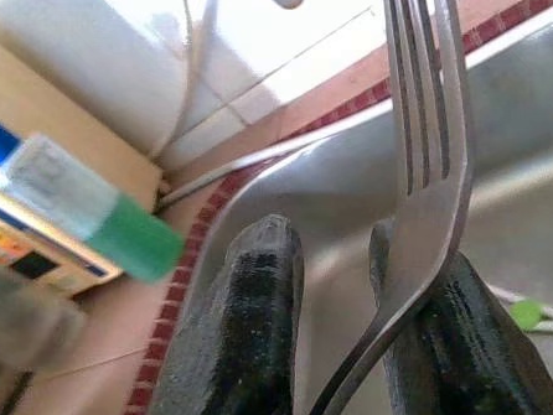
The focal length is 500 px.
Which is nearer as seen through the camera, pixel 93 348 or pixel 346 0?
pixel 346 0

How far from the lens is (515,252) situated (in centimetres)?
40.8

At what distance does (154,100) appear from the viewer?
550 mm

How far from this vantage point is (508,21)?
13.57 inches

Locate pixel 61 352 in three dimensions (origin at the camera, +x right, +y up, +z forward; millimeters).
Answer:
(-221, -149, 518)

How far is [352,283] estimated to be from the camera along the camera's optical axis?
0.514m

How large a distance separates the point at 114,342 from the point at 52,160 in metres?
0.177

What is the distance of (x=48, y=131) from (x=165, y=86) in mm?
125

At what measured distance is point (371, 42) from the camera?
0.455 metres

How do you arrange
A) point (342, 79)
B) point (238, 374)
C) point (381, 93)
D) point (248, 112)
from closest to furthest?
point (238, 374) → point (381, 93) → point (342, 79) → point (248, 112)

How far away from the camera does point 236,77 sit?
51.1cm

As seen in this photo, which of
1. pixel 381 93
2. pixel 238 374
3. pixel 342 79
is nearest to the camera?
pixel 238 374

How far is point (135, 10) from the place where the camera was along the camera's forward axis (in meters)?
0.474

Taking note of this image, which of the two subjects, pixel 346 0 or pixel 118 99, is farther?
pixel 118 99

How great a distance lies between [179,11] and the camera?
1.533 ft

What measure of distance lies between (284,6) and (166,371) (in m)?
0.356

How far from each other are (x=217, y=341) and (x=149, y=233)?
1.351 ft

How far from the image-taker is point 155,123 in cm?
57.4

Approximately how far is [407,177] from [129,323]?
419 mm

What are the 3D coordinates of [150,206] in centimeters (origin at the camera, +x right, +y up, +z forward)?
(-13.9, 0.1, 55.4)

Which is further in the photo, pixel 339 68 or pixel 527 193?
pixel 339 68

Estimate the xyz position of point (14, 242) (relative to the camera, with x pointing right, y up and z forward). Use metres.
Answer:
(-0.251, -0.033, 0.483)
